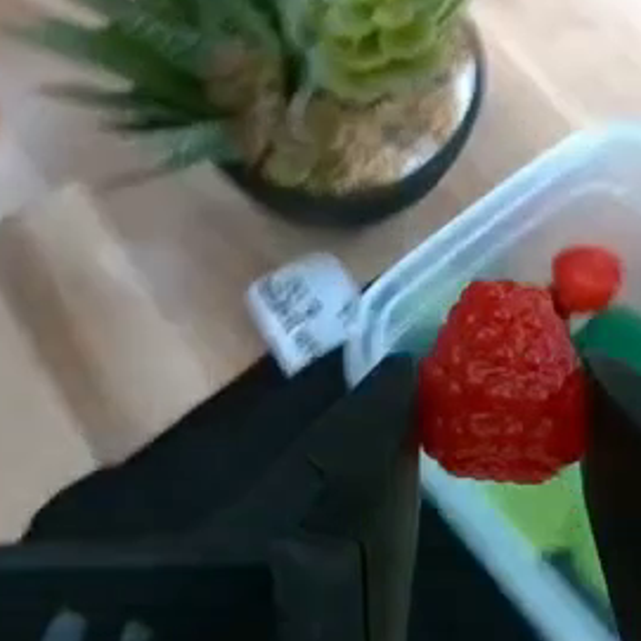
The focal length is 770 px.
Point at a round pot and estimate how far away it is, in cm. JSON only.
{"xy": [367, 199], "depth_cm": 24.8}
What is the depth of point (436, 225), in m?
0.300
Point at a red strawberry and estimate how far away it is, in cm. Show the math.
Position in the image: (495, 384)
Edges: (503, 282), (503, 481)
Size in pixels = 481 − 282 = 199 px
True size ≈ 2.7 cm
Depth = focal length × true size / size in pixels = 770 × 2.7 / 199 = 10.4 cm
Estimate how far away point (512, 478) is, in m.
0.100
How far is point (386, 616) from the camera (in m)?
0.071
